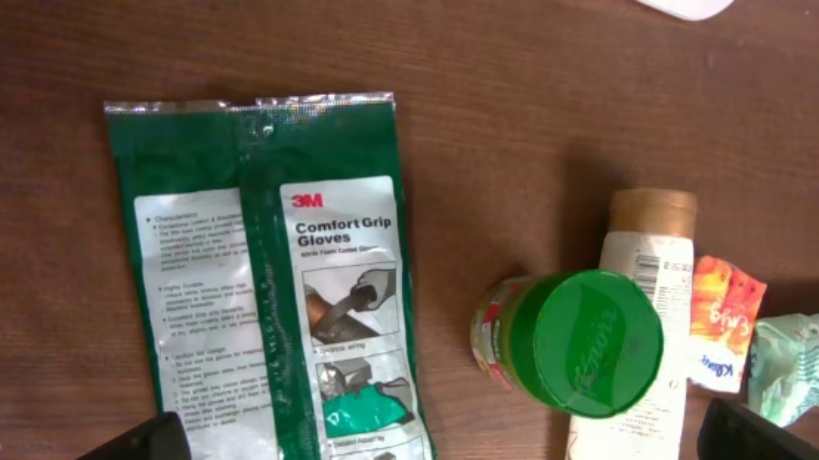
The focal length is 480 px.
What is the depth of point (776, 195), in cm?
35.2
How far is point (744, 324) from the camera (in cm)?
30.2
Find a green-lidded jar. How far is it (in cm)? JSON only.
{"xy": [565, 326], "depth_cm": 20.8}
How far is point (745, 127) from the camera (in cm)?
35.1
